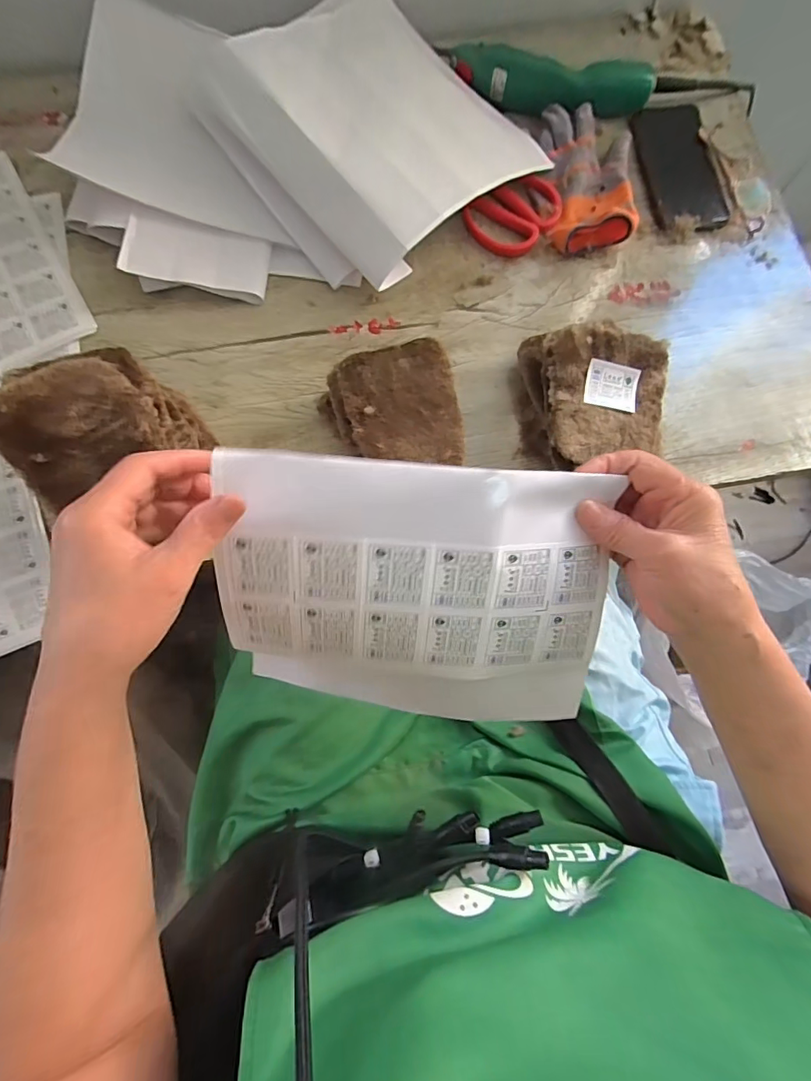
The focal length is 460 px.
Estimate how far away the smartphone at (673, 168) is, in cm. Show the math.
Edge pixels: (662, 105), (699, 231)
Real size across the line of sight ≈ 14.5 cm
Size in the image = √((699 − 662)² + (231 − 105)²) = 131 px
Distance from the camera = focal length × real size / size in the image = 460 × 14.5 / 131 = 50.9 cm
